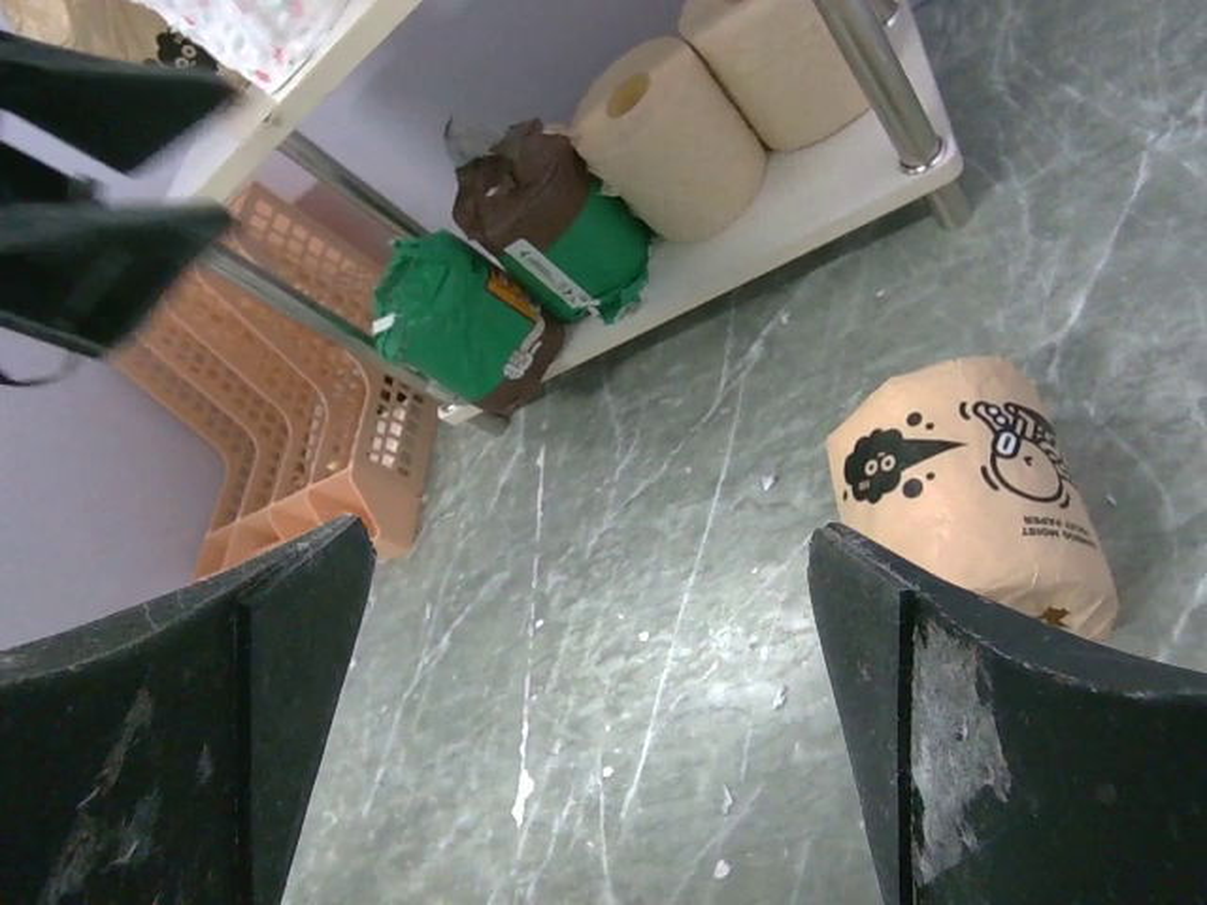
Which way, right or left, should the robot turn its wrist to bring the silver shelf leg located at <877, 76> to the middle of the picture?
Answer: Right.
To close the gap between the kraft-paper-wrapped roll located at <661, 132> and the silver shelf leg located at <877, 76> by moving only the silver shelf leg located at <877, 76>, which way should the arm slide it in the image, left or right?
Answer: Left.
